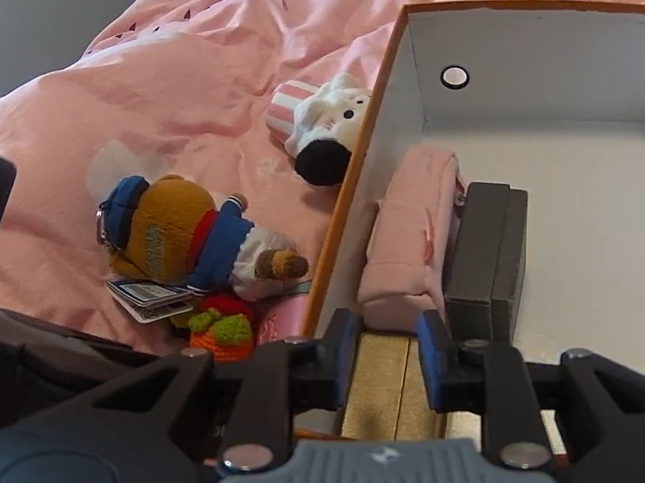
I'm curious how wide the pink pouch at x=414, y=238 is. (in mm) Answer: I'd estimate 37 mm.
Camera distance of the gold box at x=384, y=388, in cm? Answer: Estimated at 20.6 cm.
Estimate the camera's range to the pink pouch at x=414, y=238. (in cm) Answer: It's roughly 22.1 cm from the lens.
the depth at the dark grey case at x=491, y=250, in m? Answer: 0.227 m, roughly.
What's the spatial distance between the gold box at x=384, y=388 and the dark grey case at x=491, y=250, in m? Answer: The distance is about 0.084 m.
